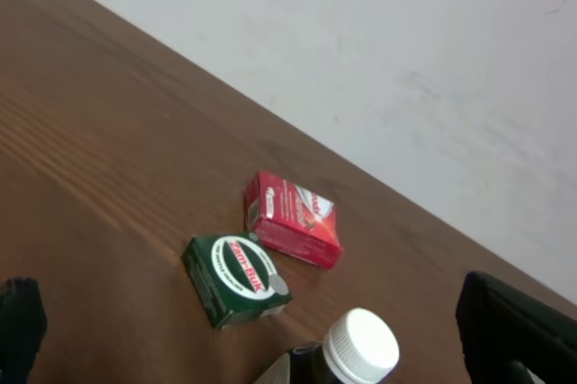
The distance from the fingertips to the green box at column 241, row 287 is 217 mm.
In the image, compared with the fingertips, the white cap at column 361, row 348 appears lower.
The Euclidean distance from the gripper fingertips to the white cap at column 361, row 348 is 124 mm.
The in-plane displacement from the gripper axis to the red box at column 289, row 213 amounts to 41 mm right and 154 mm down.
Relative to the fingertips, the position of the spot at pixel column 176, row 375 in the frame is lower.
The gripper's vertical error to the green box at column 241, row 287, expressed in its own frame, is 151 mm down.
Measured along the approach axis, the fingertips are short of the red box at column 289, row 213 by 248 mm.
